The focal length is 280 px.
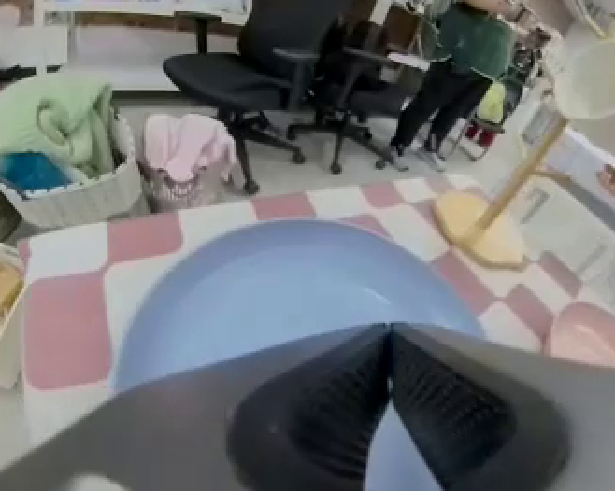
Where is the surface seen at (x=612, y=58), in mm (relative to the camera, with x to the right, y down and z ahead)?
(270, -162, 120)

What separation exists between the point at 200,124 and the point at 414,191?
91.7 cm

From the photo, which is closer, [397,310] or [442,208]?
[397,310]

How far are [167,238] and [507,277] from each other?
38.5 cm

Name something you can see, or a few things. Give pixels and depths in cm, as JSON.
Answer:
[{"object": "blue plate", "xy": [247, 286], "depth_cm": 22.1}]

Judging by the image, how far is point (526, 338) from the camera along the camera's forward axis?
247mm

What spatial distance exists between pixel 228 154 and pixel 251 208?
0.80 m

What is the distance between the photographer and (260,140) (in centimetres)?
139.7

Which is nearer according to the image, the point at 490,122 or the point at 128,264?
the point at 128,264

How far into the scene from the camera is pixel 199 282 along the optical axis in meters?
0.20

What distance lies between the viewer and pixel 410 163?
6.074 feet

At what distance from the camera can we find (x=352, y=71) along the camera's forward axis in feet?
3.73

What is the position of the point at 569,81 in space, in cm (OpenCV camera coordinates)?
(25.4, -15.8, 16.8)

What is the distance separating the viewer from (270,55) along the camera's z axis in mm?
1125

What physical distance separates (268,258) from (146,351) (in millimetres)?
107

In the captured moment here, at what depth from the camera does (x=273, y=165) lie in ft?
4.74

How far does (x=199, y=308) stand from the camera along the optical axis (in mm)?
198

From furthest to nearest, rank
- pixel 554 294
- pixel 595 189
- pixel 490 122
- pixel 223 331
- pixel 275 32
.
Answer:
pixel 490 122 > pixel 275 32 > pixel 595 189 > pixel 554 294 > pixel 223 331
